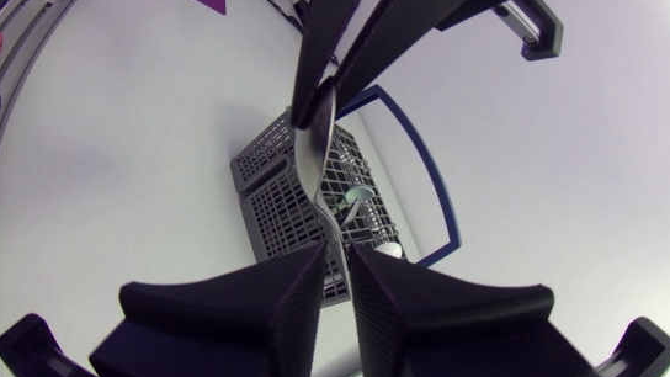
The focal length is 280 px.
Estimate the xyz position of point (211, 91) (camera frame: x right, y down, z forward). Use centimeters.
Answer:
(-19.3, -14.8, 38.7)

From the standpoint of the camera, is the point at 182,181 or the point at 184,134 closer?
the point at 182,181

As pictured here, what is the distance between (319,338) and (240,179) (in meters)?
0.23

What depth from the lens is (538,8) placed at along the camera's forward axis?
0.248ft

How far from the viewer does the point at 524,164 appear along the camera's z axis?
2.089 ft

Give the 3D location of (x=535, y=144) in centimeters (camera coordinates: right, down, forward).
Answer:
(55.0, -11.4, 62.2)

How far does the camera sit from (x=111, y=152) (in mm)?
216

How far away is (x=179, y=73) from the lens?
343mm

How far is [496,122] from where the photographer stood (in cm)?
69.1

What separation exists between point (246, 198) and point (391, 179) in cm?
60.5

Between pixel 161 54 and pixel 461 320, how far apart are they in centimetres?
45.4

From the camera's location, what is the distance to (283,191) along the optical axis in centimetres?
30.6

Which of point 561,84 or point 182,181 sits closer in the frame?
point 182,181

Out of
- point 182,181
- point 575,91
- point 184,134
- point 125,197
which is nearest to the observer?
point 125,197

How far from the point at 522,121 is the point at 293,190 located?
698mm

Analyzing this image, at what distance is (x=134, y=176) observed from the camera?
232 millimetres

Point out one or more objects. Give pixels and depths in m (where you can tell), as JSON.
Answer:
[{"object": "spoon", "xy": [359, 196], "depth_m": 0.303}, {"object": "grey mesh cutlery basket", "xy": [271, 202]}]

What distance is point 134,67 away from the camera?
0.900 feet
